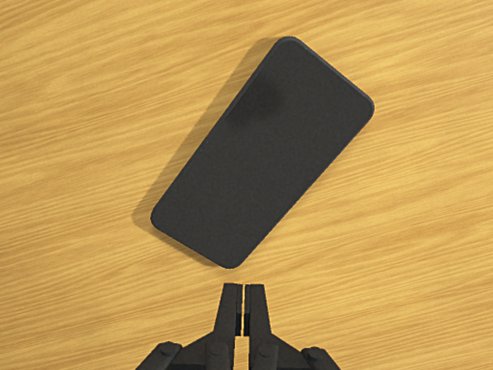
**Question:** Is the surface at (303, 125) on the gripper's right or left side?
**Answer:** Pretty sure it's right.

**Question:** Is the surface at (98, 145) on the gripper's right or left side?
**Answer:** Pretty sure it's left.

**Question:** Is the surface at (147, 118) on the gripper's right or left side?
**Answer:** Pretty sure it's left.

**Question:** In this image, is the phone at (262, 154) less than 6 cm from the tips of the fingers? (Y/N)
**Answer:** N

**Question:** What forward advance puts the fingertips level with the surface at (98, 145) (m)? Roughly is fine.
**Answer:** 0.12 m more.

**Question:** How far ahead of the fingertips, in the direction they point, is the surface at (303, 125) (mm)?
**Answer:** 117 mm ahead.

